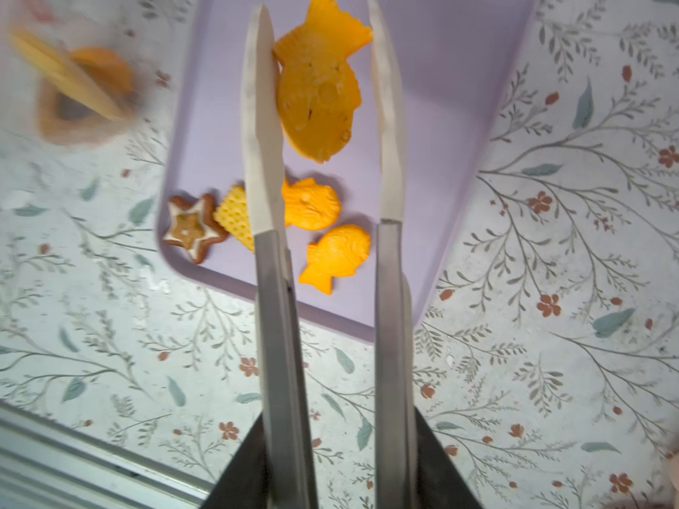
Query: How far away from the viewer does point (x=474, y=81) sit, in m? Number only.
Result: 0.218
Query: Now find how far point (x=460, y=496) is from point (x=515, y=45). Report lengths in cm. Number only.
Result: 25.8
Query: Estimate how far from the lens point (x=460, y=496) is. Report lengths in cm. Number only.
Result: 6.2
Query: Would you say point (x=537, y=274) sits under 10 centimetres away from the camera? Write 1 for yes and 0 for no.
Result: 0
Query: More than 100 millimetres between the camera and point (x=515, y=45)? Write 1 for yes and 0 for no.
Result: 1
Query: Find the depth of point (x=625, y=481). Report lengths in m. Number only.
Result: 0.260
